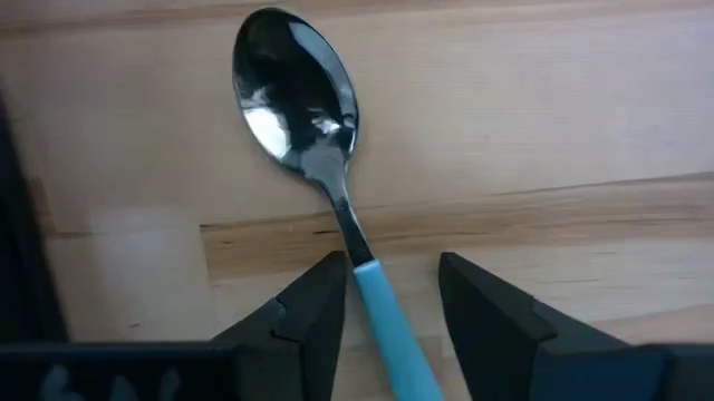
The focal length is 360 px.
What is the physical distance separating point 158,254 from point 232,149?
0.121ft

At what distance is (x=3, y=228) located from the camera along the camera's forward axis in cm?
9.3

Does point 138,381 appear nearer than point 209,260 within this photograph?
Yes

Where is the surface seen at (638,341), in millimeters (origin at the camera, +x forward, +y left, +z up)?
(112, -87, -43)

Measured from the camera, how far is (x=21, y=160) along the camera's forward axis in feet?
0.312

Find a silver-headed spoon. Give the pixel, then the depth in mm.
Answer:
(298, 106), 93 mm

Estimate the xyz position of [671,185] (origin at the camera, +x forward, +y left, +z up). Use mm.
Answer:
(102, -89, 5)

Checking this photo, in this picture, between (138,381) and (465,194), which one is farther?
(465,194)

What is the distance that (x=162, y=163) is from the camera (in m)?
0.096

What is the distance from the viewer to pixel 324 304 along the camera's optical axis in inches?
2.87

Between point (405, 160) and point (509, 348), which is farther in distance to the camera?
point (405, 160)

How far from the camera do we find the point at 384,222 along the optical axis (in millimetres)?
102

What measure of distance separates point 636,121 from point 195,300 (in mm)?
134

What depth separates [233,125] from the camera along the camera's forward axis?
0.095m

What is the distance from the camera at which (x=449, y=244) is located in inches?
4.07

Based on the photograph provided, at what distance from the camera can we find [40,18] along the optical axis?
8.9cm

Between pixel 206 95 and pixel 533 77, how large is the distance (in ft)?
0.282

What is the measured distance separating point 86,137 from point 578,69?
0.132 meters
